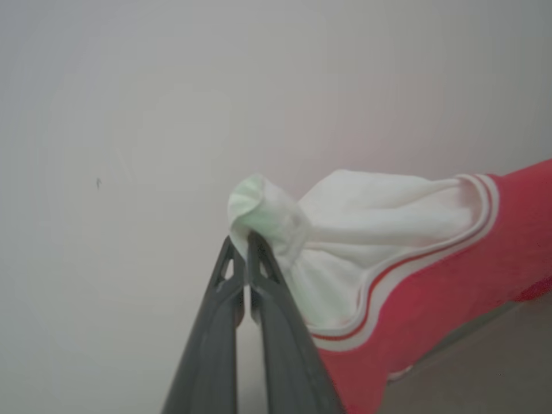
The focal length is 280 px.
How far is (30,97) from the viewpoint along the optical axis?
0.228m

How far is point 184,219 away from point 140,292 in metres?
0.104

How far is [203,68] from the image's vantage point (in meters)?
0.272

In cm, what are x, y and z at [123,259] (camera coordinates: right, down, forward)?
(-16.8, 5.8, 29.5)

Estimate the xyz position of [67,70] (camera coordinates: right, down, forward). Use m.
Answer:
(-0.192, -0.127, 0.233)

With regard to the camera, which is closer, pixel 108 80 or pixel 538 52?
pixel 108 80

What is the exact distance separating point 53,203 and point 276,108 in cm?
24.9

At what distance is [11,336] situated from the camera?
275 millimetres

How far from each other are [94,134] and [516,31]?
1.667ft

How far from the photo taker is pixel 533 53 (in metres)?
0.371

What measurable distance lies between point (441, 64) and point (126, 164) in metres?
0.378

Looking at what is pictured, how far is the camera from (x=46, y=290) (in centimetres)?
27.5

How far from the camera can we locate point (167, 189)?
0.945ft

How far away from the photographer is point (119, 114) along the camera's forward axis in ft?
0.844

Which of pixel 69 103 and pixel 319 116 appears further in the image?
pixel 319 116

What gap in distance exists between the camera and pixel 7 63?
0.705 feet

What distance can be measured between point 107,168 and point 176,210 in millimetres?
80

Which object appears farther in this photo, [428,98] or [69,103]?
[428,98]

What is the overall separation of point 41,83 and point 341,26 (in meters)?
0.310

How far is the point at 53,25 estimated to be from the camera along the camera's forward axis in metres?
0.221

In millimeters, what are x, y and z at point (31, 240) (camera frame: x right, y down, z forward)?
(-246, 35, 257)
